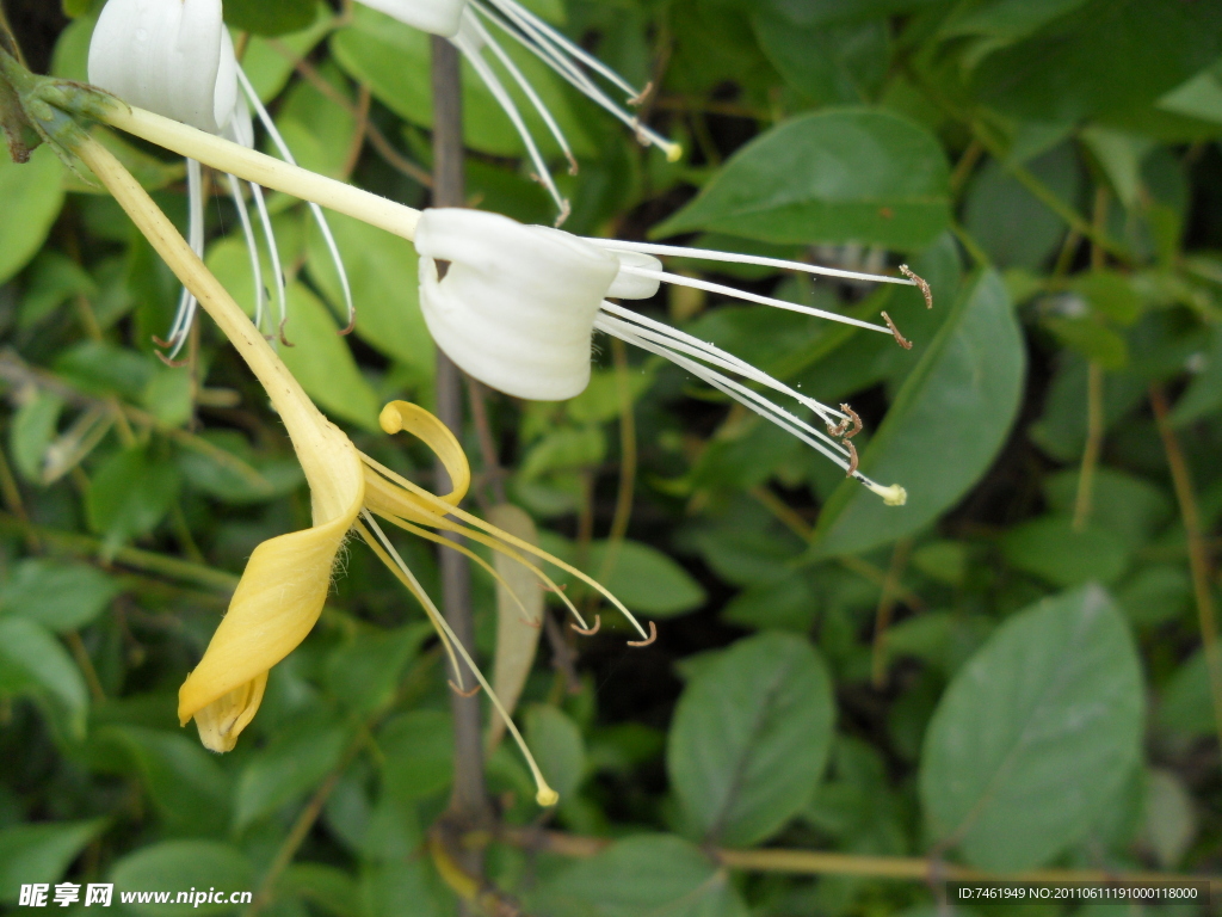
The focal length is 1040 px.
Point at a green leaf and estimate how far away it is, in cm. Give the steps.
Position in the image: (829, 185)
Opposite edges: (654, 229), (948, 172)
Apparent size = sqrt((948 - 654)^2 + (229 - 172)^2) = 299 px
Actual size ≈ 2.7 cm
Depth = focal length * actual size / apparent size = 1040 * 2.7 / 299 = 9.4 cm
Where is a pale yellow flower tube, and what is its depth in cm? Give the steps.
Position in the image: (281, 559)
Opposite edges: (104, 148), (236, 740)
Apparent size = sqrt((236 - 104)^2 + (740 - 148)^2) = 607 px
Actual size ≈ 3.4 cm
Depth = focal length * actual size / apparent size = 1040 * 3.4 / 607 = 5.8 cm
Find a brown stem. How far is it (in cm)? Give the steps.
Position in the image: (451, 416)
Opposite edges: (439, 43), (469, 874)
Apparent size = sqrt((469 - 439)^2 + (874 - 43)^2) = 832 px
Actual size ≈ 7.7 cm
Depth = focal length * actual size / apparent size = 1040 * 7.7 / 832 = 9.6 cm
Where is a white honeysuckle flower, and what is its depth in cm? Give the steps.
Position in the image: (562, 303)
Opposite edges: (423, 266), (903, 491)
Apparent size = sqrt((903 - 423)^2 + (491 - 266)^2) = 530 px
Actual size ≈ 2.9 cm
Depth = focal length * actual size / apparent size = 1040 * 2.9 / 530 = 5.7 cm
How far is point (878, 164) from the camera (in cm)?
9.8
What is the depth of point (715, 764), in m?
0.130
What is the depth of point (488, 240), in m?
0.055
